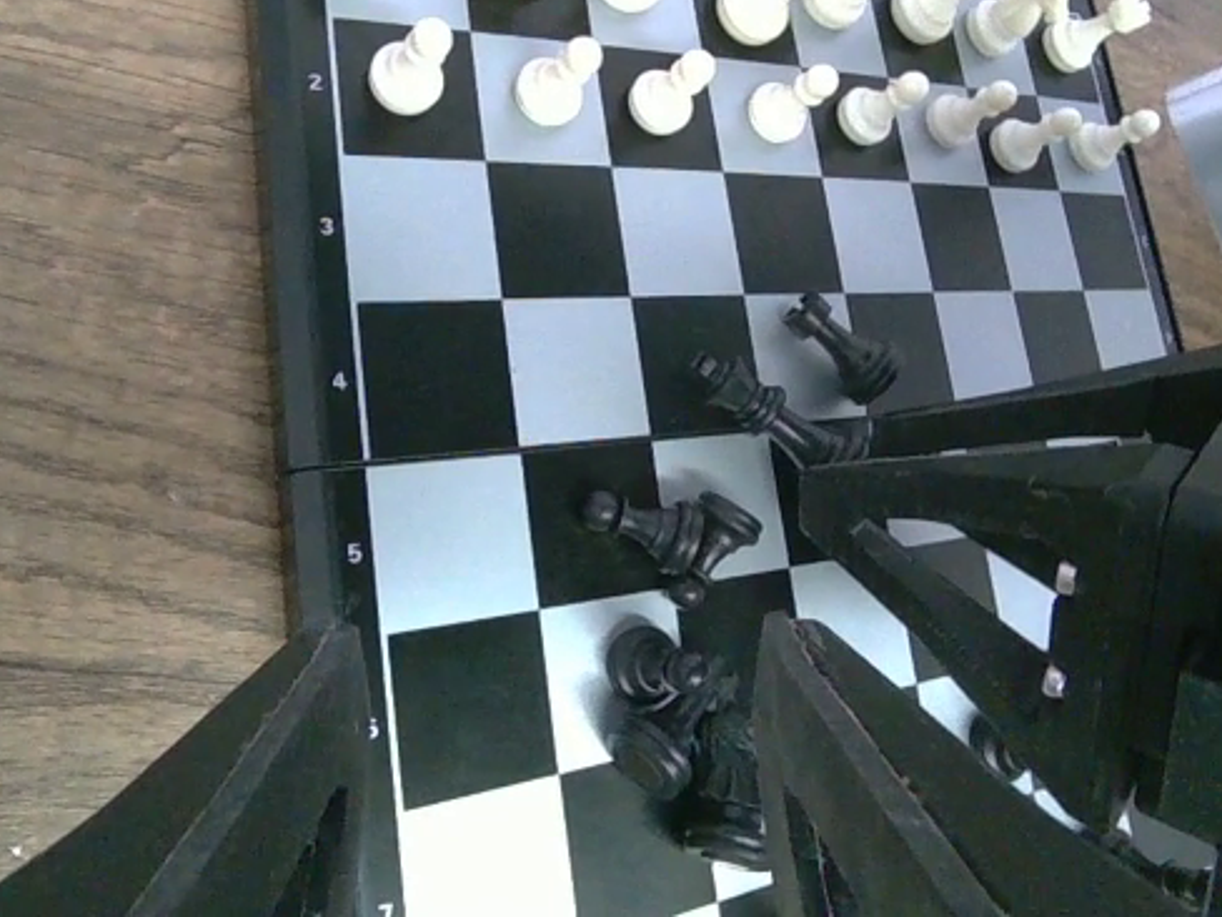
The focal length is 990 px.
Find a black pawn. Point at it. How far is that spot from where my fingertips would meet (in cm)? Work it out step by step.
Where the fingertips would meet: at (564, 682), depth ≈ 9.5 cm
Black pawn: at (867, 364), depth ≈ 23.8 cm
Ahead = object depth − fingertip depth = 23.8 − 9.5 = 14.3 cm
Right of the fingertips ≈ 7.4 cm
Down from the fingertips ≈ -2.5 cm
Distance = √(ahead² + right² + down²) = √(14.3² + 7.4² + (-2.5)²) = 16.3 cm
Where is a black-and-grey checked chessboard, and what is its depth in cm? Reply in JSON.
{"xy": [502, 289], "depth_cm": 21.2}
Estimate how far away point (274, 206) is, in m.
0.197
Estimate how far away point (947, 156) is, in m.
0.282
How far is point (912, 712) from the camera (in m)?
0.071
